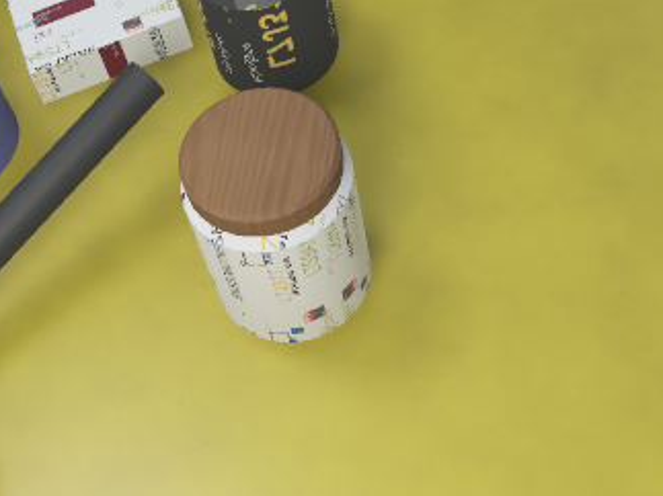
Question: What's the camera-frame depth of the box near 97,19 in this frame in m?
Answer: Its depth is about 0.649 m.

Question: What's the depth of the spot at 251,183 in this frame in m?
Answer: Its depth is about 0.486 m.

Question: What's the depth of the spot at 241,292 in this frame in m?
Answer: Its depth is about 0.529 m.

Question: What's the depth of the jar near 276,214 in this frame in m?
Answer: Its depth is about 0.478 m.

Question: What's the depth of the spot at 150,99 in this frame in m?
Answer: Its depth is about 0.568 m.

